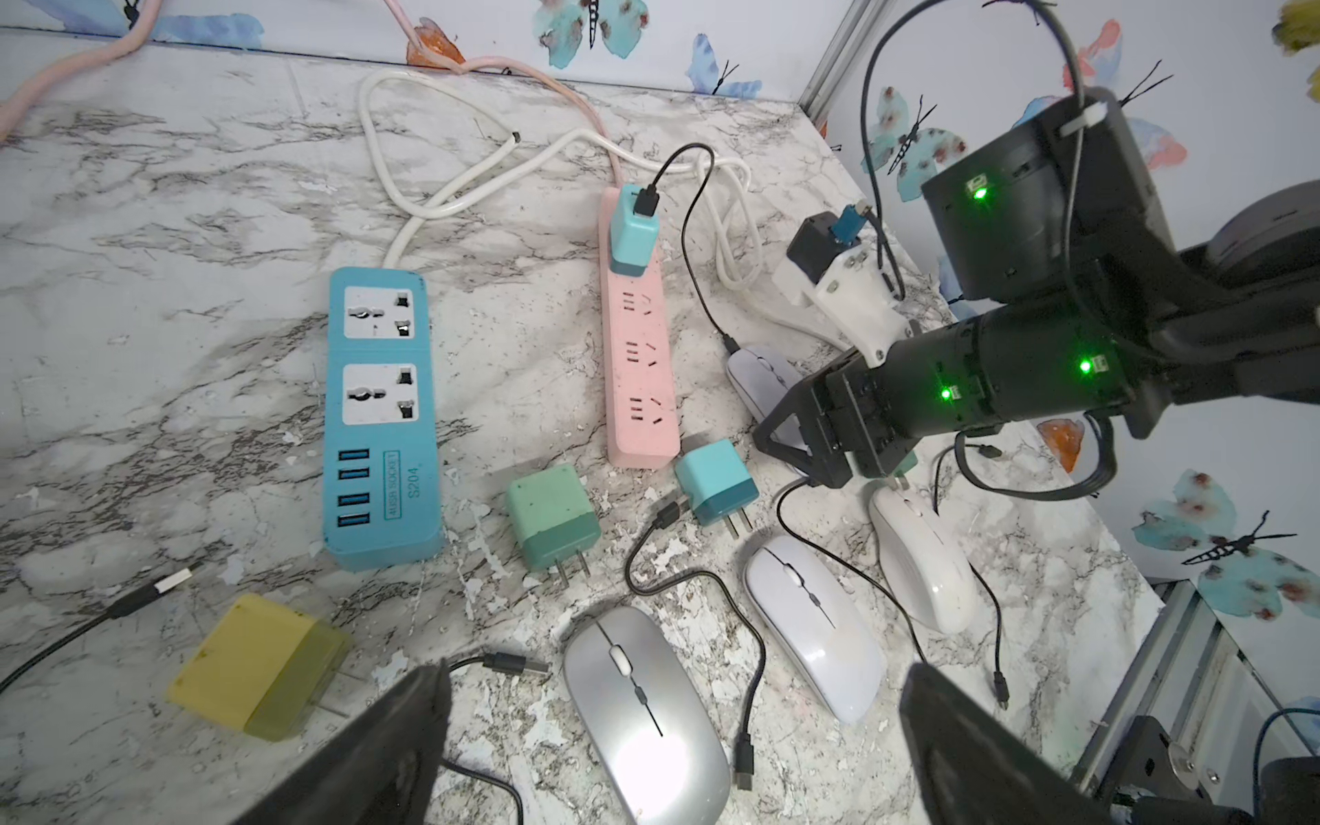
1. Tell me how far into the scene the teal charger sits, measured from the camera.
0.315 m
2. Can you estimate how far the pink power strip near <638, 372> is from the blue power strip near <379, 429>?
0.154 m
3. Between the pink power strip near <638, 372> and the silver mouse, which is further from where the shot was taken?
The pink power strip
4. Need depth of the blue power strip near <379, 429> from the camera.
0.236 m
